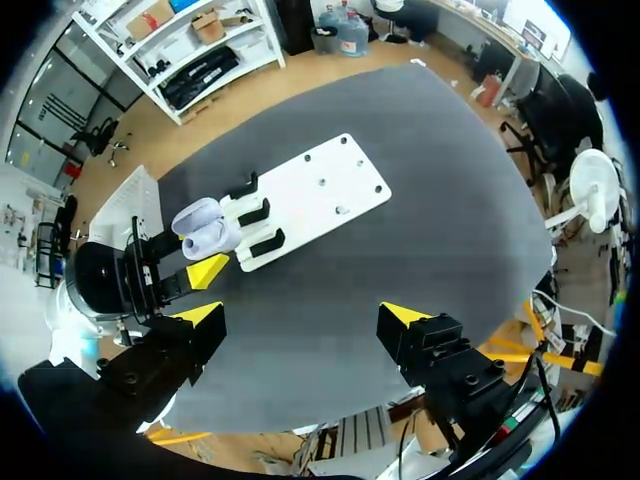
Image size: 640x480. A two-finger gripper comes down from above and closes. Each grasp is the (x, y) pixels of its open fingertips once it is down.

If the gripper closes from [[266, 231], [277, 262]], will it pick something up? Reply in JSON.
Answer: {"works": true}

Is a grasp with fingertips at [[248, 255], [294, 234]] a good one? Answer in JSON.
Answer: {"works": true}

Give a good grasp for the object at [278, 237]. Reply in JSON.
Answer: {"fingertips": [[266, 235], [276, 257]]}

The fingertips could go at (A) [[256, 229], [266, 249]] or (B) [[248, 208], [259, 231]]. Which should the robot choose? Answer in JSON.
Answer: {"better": "B", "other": "misses"}

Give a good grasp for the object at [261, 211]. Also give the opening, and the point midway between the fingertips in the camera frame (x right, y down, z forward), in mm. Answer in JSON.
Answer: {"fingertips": [[254, 207], [262, 226]], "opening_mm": 42, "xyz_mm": [-90, -28, 373]}

